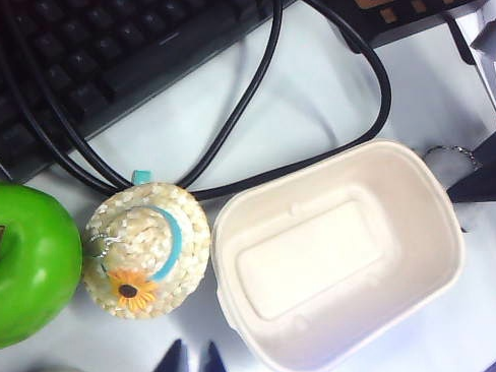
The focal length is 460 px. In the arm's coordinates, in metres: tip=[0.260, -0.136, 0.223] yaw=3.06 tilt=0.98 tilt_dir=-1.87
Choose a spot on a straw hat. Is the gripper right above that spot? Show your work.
Straw hat: at (147, 233)
Going straight down, the gripper lands at: (114, 366)
Gap right in the picture ≈ 0.002 m
Gap up in the picture ≈ 0.060 m
Picture right, in the arm's axes = (cos(yaw), sin(yaw)) = (cos(3.06), sin(3.06)) = (-0.997, 0.082)
Picture up, in the arm's axes = (-sin(yaw), cos(yaw)) = (-0.082, -0.997)
Move = gap right × picture right + gap up × picture up = 0.002 × (-0.997, 0.082) + 0.060 × (-0.082, -0.997) = (-0.007, -0.060) m
Goal = tip + move = (0.260, -0.136) + (-0.007, -0.060) = (0.253, -0.196) m
Distance to move = √((-0.007)² + (-0.060)²) = 0.060 m
Lined up (within 0.02 m)? 0.060 ≥ 0.02, so no
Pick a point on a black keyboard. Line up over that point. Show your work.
Black keyboard: at (125, 4)
Going straight down, the gripper lands at: (114, 366)
Gap right in the picture ≈ -0.027 m, ignoring height (the point only appears right of the landing spot because of the viewpoint)
Gap up in the picture ≈ 0.218 m
Picture right, in the arm's axes = (cos(yaw), sin(yaw)) = (cos(3.06), sin(3.06)) = (-0.997, 0.082)
Picture up, in the arm's axes = (-sin(yaw), cos(yaw)) = (-0.082, -0.997)
Move = gap right × picture right + gap up × picture up = -0.027 × (-0.997, 0.082) + 0.218 × (-0.082, -0.997) = (0.009, -0.220) m
Goal = tip + move = (0.260, -0.136) + (0.009, -0.220) = (0.269, -0.356) m
Distance to move = √(0.009² + (-0.220)²) = 0.220 m
Already lined up (within 0.02 m)? 0.220 ≥ 0.02, so no
